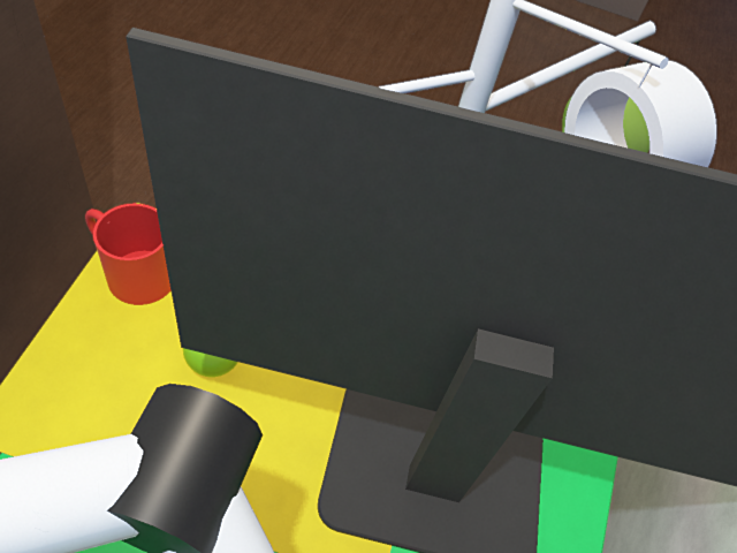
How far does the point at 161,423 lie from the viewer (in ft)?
1.243

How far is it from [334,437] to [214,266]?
288 mm

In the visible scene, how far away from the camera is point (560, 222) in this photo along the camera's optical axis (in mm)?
391

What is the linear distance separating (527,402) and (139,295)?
461 millimetres

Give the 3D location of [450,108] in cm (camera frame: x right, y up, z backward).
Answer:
(4.2, 8.5, -34.9)

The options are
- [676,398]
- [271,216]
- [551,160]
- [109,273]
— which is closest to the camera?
[551,160]

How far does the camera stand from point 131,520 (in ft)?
1.146

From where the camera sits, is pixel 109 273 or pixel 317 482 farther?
pixel 109 273

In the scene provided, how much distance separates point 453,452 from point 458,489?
8.2 cm

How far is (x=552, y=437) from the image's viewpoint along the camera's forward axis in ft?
1.955

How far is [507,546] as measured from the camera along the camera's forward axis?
26.38 inches

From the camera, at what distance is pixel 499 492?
0.701 metres

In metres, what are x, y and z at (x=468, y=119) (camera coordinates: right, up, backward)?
(0.050, 0.079, -0.347)

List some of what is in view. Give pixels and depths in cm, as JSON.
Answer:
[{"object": "monitor", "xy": [442, 287], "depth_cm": 46.0}, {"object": "mug", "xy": [130, 241], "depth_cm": 80.3}]

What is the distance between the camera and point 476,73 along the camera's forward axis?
2.000ft

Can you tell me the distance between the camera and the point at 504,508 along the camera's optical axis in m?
0.692

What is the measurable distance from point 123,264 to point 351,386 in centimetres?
29.1

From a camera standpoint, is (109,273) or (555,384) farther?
(109,273)
